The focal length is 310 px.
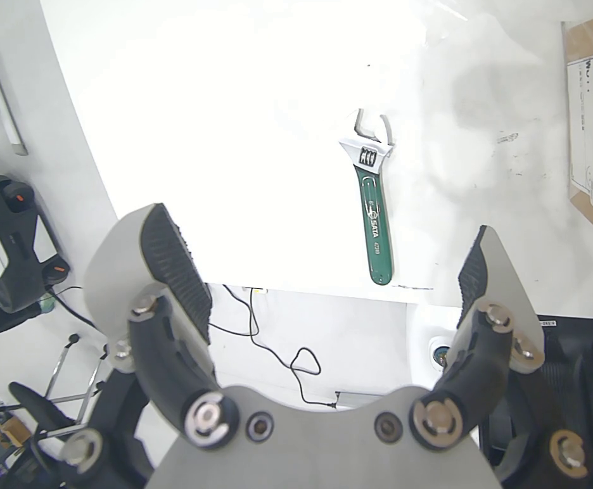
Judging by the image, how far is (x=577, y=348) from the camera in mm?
576

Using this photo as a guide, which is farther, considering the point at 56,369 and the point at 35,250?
the point at 56,369

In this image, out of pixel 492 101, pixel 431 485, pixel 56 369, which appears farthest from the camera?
pixel 56 369

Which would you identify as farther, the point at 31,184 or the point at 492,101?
the point at 31,184

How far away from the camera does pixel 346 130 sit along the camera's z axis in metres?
0.230

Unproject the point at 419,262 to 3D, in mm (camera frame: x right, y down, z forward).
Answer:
(107, 16, 259)

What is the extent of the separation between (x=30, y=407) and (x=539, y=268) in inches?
92.90

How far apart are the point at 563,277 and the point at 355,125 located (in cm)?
20.2

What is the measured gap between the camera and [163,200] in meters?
0.351

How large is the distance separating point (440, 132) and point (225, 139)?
18.8 centimetres

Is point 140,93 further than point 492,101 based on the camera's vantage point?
Yes

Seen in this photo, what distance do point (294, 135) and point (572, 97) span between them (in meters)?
0.196

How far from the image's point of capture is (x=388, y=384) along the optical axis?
3.926 ft

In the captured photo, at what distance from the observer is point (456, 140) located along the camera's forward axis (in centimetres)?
20.1

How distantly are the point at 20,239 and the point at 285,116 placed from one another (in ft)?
6.187

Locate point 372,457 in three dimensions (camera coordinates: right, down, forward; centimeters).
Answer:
(1.3, 3.8, 5.5)

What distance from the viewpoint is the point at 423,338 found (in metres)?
0.625

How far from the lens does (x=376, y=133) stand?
0.222 m

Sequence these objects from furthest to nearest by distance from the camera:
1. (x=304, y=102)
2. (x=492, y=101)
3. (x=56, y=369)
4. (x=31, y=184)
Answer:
(x=56, y=369) → (x=31, y=184) → (x=304, y=102) → (x=492, y=101)

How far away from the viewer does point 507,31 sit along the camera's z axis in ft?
0.521

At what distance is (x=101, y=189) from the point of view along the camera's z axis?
4.493 feet

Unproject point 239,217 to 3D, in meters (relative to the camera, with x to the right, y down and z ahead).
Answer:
(-0.058, -0.028, 0.317)

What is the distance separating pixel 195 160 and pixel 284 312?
1.006 meters
